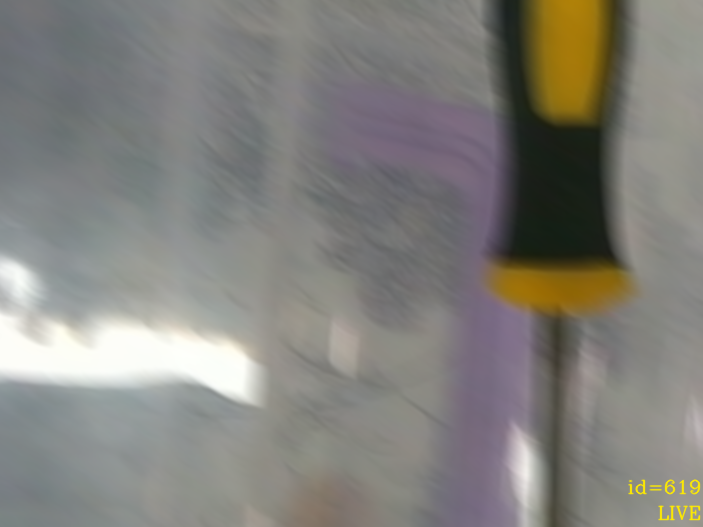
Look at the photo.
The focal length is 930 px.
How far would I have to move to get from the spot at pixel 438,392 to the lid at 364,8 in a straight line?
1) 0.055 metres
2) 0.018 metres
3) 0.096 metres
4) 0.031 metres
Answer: 3
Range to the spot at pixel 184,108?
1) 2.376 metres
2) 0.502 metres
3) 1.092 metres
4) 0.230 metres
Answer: 4
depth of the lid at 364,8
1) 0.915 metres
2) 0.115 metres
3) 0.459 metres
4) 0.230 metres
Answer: 4
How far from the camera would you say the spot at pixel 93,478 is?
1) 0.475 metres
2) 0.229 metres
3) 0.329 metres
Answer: 2
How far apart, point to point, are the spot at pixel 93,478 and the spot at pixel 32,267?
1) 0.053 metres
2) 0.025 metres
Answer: 1
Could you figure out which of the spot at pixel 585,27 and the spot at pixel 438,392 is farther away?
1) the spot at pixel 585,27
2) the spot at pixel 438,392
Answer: 2
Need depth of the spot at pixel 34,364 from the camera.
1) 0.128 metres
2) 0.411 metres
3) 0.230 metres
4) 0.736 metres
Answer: 3
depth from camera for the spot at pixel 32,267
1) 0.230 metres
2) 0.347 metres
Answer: 1
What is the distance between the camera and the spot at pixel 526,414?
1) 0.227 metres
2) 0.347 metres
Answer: 1
